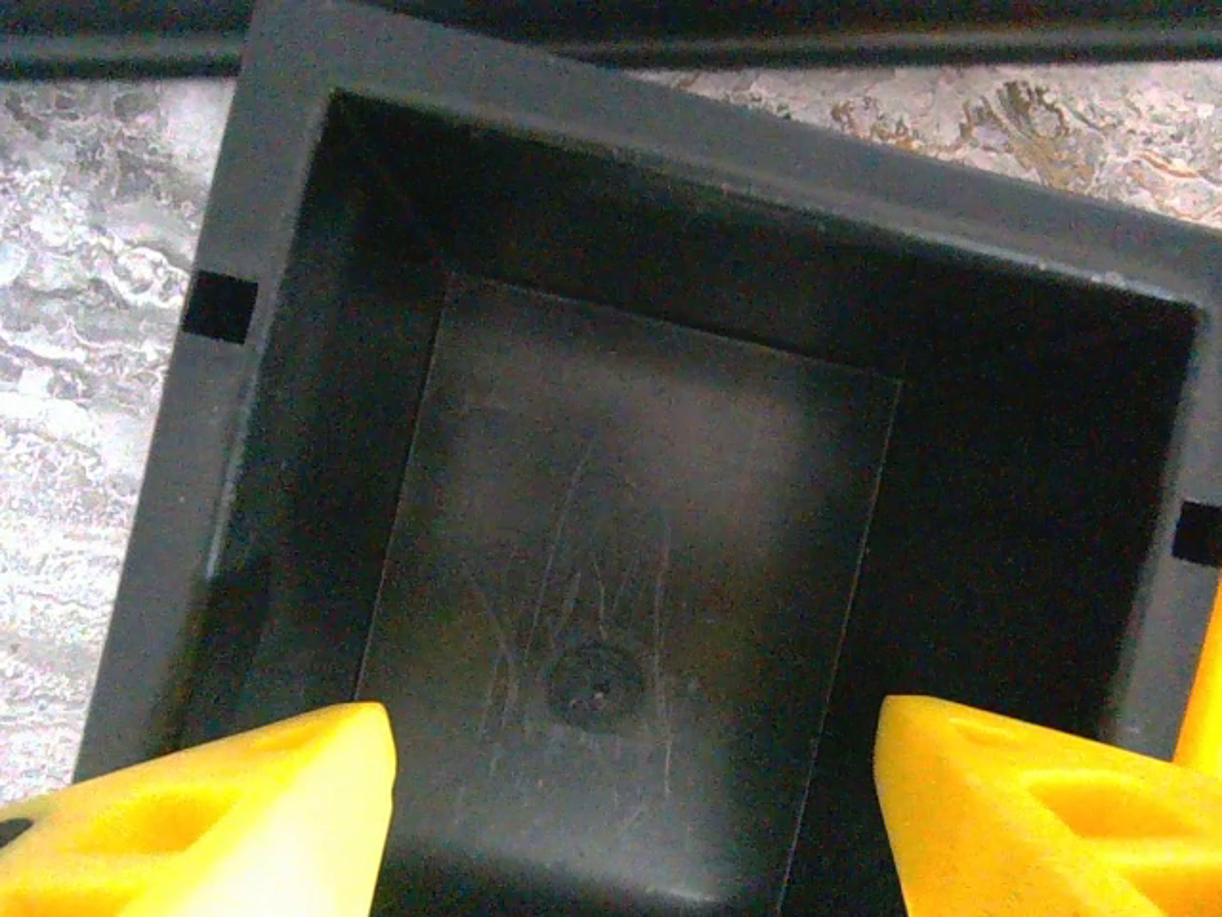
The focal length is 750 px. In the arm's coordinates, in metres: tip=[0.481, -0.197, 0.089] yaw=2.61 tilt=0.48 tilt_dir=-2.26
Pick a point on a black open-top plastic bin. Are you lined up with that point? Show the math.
Black open-top plastic bin: at (287, 115)
Spot straight below the gripper: (607, 643)
Offset right in the image ≈ -0.038 m
Offset up in the image ≈ 0.072 m
Image right, in the arm's axes = (cos(yaw), sin(yaw)) = (cos(2.61), sin(2.61)) = (-0.862, 0.507)
Image up, in the arm's axes = (-sin(yaw), cos(yaw)) = (-0.507, -0.862)
Move = offset right * image right + offset up * image up = -0.038 * (-0.862, 0.507) + 0.072 * (-0.507, -0.862) = (-0.004, -0.081) m
Goal = tip + move = (0.481, -0.197) + (-0.004, -0.081) = (0.477, -0.278) m
Length of the move = sqrt((-0.004)^2 + (-0.081)^2) = 0.081 m
Lined up (within 0.02 m)? 0.081 >= 0.02, so no
